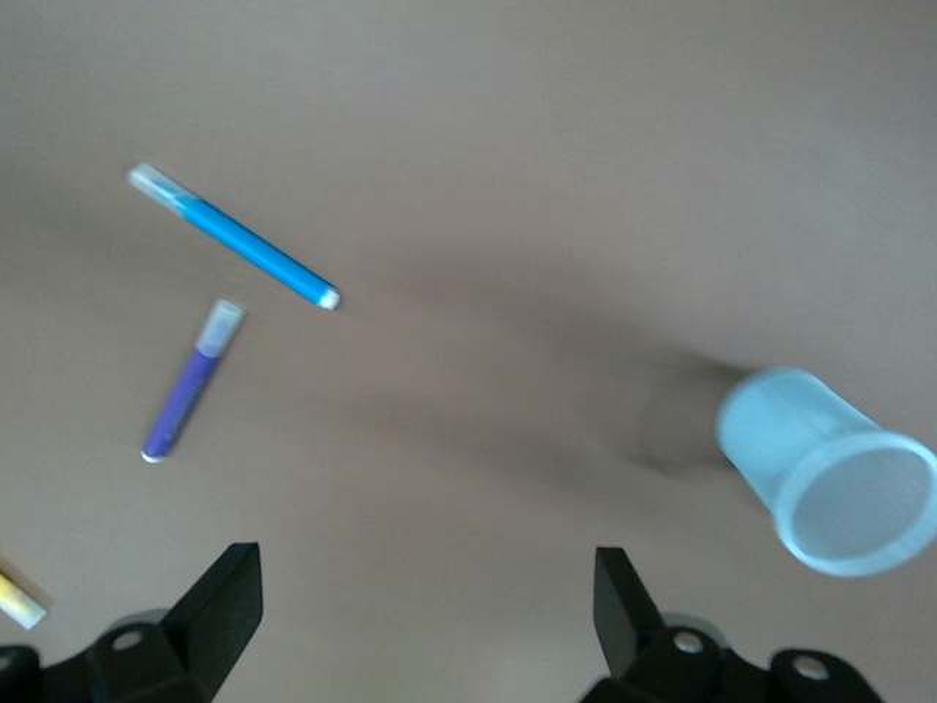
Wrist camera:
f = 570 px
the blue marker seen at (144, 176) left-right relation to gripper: Left.
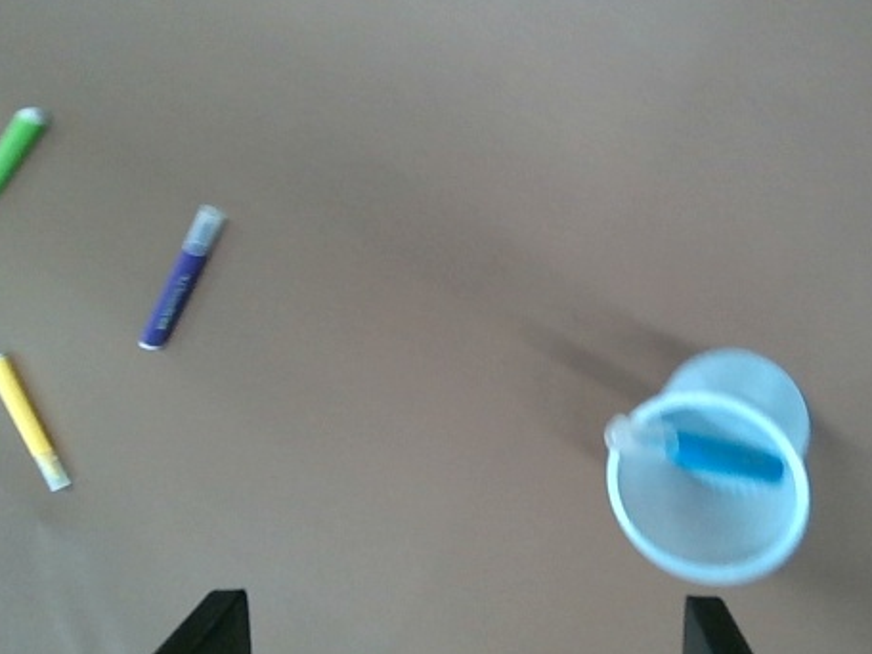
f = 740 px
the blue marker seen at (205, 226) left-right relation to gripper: Left.
